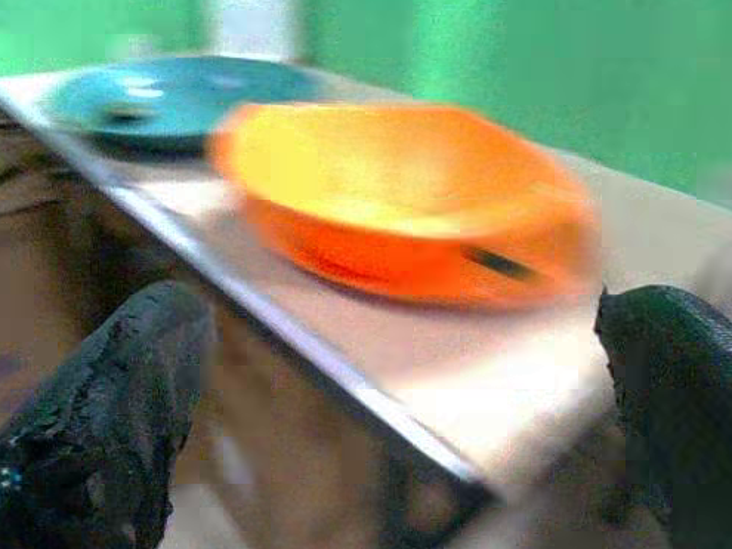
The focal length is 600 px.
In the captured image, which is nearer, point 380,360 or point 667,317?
point 667,317

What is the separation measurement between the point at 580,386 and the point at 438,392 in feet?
0.221

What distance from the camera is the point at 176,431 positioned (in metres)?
0.083

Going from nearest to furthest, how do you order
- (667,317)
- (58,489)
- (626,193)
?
(58,489) → (667,317) → (626,193)

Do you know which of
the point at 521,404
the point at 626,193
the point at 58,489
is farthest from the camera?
the point at 626,193

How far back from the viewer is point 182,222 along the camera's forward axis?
0.389 meters

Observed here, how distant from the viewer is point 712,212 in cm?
46.2

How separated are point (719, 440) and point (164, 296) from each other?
7.3 cm

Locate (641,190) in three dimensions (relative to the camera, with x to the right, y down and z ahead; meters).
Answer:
(0.216, -0.066, 0.468)

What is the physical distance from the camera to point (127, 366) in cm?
7.0

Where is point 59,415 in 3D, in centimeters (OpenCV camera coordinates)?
(-3.2, 1.5, 6.3)

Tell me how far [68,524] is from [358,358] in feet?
0.741

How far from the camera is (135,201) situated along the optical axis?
0.406m

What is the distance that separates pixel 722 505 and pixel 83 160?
0.480 metres

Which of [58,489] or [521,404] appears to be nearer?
[58,489]

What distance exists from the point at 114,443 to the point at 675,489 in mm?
70

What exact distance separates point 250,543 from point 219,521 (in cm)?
8.0

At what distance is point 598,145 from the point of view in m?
0.492

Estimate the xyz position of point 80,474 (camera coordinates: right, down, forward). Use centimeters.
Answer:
(-3.0, 2.1, 6.3)

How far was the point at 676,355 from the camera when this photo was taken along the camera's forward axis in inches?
3.05

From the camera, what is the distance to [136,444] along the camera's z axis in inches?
2.81

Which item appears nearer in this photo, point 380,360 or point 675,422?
point 675,422

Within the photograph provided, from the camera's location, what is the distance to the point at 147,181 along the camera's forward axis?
441 mm
